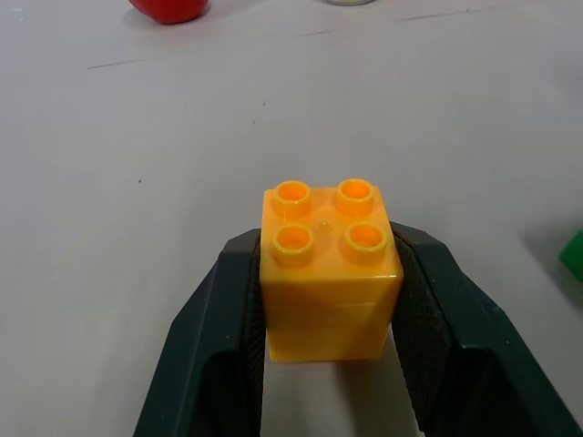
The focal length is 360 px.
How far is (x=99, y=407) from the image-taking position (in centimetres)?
9.6

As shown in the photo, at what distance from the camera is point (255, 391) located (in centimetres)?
6.7

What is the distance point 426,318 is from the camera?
65 mm

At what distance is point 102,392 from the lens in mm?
99

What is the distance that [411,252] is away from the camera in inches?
2.99

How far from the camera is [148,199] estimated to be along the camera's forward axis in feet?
0.49

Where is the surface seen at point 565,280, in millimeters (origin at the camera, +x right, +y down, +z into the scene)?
(87, 19, 112)

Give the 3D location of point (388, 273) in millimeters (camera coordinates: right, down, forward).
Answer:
(20, 11, 76)

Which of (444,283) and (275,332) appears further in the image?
(275,332)

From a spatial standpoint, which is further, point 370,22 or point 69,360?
point 370,22

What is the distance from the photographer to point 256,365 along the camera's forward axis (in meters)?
0.07

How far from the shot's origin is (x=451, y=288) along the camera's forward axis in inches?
2.56

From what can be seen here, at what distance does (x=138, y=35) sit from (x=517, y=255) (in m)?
0.29

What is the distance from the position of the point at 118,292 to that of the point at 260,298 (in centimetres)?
6.7

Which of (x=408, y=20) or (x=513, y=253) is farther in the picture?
(x=408, y=20)

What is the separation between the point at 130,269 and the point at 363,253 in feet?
0.29

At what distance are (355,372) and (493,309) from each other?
0.04 m

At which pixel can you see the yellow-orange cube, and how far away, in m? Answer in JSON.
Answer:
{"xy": [330, 274], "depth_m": 0.076}
